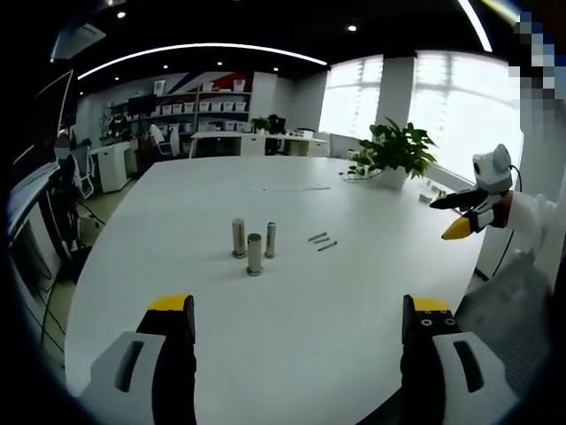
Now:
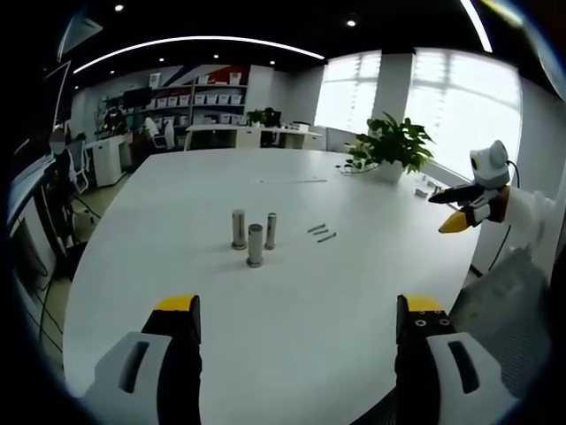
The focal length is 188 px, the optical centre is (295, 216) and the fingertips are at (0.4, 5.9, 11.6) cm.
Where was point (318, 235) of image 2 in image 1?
[319, 244]
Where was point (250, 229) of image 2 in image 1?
[249, 239]
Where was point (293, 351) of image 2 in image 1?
[290, 357]
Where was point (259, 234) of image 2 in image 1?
[258, 244]
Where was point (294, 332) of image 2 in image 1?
[292, 339]
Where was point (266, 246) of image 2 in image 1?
[266, 255]
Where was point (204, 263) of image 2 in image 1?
[205, 271]
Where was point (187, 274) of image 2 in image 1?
[188, 280]
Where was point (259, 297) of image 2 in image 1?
[258, 304]
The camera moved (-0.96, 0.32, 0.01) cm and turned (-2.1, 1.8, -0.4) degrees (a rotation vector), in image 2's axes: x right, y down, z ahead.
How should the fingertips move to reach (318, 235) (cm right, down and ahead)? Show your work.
Same point in image 1: (319, 244)
Lens distortion: small
Without the rotation = (319, 244) rotated by (2.1, -1.8, 0.4) degrees = (313, 237)
Shift in x = 313 - 318 = -5 px, too small to triangulate
Depth ≈ 36.9 cm
Right of the camera ≈ 4.7 cm
Down from the camera ≈ 3.9 cm
From the fingertips = (right, down, depth) - fingertips = (4.7, 3.9, 36.9) - (0.4, 5.9, 11.6) = (4.3, -2.0, 25.3) cm
Would the fingertips close on that exact spot? no
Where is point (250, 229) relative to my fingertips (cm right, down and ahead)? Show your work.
Same point in image 1: (249, 239)
Lens distortion: small
Without the rotation = (249, 239) rotated by (2.1, -1.8, 0.4) degrees = (243, 232)
Shift in x = 243 - 250 = -7 px, too small to triangulate
Depth ≈ 24.4 cm
Right of the camera = (x - centre x) * depth / focal length = (250 - 295) * 24.4 / 188 = -5.8 cm
Down from the camera = (y - centre y) * depth / focal length = (229 - 216) * 24.4 / 188 = 1.7 cm
From the fingertips = (right, down, depth) - fingertips = (-5.8, 1.7, 24.4) - (0.4, 5.9, 11.6) = (-6.2, -4.2, 12.8) cm
Would the fingertips close on that exact spot? no
